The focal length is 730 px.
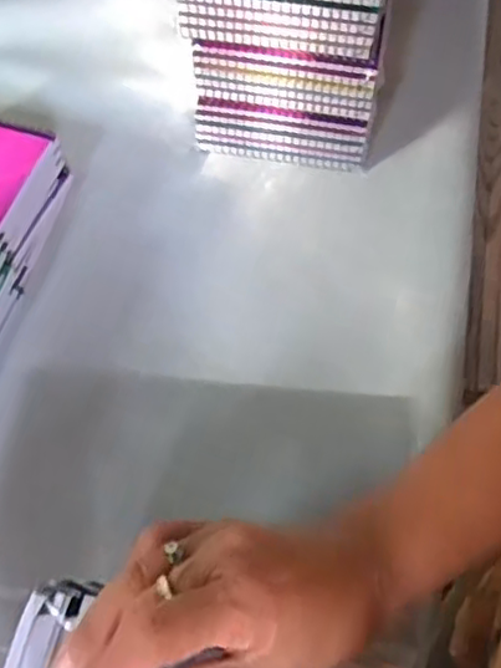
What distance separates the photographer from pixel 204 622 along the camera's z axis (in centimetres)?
28.2

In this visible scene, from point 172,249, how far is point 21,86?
21.2cm

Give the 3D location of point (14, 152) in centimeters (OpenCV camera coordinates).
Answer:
(-16.3, -12.7, 50.4)

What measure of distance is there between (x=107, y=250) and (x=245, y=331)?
0.390 feet

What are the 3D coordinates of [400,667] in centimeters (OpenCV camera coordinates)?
(8.7, 18.6, 45.6)

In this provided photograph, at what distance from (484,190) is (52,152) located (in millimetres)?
942

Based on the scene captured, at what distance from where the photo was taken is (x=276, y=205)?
554 millimetres

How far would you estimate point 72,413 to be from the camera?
1.629 feet

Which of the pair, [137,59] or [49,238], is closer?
[49,238]

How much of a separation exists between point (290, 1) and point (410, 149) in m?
0.184

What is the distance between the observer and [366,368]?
508 mm

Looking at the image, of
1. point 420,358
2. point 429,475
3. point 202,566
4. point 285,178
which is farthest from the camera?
point 285,178

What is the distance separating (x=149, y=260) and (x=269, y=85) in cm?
15.3

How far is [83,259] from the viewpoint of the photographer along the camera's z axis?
53.4 cm

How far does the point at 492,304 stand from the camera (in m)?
1.185

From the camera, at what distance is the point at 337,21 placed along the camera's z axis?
0.439 meters

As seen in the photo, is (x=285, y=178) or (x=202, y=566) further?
(x=285, y=178)

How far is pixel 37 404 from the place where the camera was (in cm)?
49.4

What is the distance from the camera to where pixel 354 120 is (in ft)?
1.684

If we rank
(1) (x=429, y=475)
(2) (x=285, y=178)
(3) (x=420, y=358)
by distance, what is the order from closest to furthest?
(1) (x=429, y=475) < (3) (x=420, y=358) < (2) (x=285, y=178)

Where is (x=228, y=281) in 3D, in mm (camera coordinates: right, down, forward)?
(-16, -39, 533)

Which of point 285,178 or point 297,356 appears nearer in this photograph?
point 297,356

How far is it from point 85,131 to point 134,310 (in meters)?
0.177
